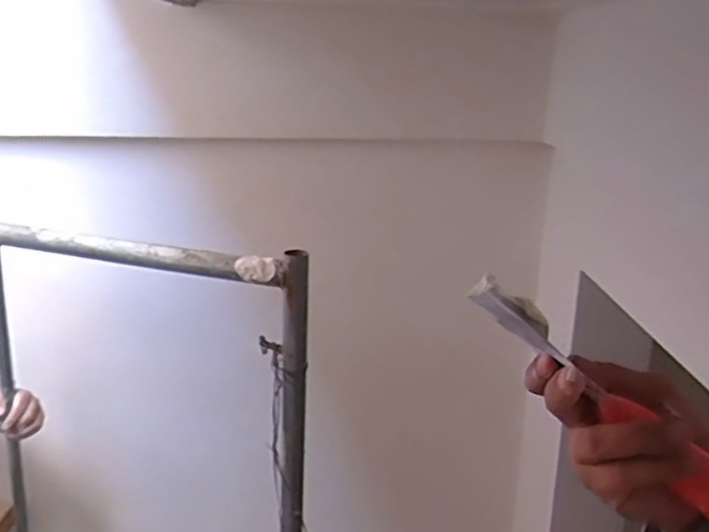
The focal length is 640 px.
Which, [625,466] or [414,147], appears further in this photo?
[414,147]

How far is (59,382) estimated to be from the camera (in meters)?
1.54

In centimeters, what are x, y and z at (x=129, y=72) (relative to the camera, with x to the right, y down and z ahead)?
(-72.8, -62.9, 210.0)

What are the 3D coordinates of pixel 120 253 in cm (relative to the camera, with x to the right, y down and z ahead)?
(-39.3, -2.2, 109.8)

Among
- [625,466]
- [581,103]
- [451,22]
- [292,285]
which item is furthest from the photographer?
[581,103]

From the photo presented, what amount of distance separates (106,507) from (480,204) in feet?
4.06

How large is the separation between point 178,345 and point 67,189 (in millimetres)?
452

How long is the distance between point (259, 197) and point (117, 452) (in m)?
0.74

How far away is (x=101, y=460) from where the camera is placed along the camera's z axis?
166.2 centimetres

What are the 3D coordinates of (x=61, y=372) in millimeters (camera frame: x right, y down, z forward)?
(-679, 245, 1531)

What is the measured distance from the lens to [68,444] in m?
1.61

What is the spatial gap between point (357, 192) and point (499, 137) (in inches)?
15.64

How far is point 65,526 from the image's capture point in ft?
5.45

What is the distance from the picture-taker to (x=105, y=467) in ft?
5.48

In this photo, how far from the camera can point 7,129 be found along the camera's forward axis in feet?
7.00

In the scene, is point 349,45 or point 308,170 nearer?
point 349,45

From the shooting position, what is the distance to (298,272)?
3.301 ft

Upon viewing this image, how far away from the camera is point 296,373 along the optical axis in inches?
41.76

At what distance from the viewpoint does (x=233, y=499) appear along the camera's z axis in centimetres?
177.1

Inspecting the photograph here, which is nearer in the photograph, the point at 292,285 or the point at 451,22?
the point at 292,285

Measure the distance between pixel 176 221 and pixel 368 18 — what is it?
0.73 m

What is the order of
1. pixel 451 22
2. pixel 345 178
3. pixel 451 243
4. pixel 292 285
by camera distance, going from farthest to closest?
pixel 451 243
pixel 345 178
pixel 451 22
pixel 292 285

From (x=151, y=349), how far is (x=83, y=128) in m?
1.04
